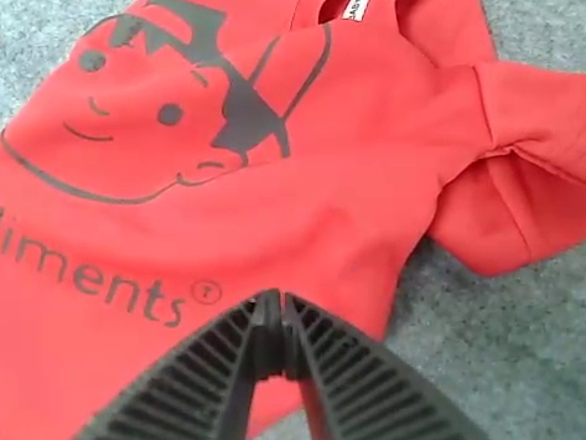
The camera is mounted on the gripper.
From the viewpoint of this photo, the crumpled red shirt @ (232, 159) is 20.8 centimeters away.
From where the picture was taken, pixel (82, 306) is about 20.5 centimeters away.
The distance separating pixel (234, 128) and the crumpled red shirt @ (232, 159) is roughly 1.1 centimeters.
From where the picture was taken, pixel (234, 128) is about 20.6 centimeters away.
In this image, the depth of pixel (509, 159) is roughly 20.5 centimeters.
Seen from the camera, pixel (177, 237) lies at a depth of 19.8 centimeters.
The 3D distance between pixel (550, 104) and pixel (177, 237) comes to 14.0 centimeters.
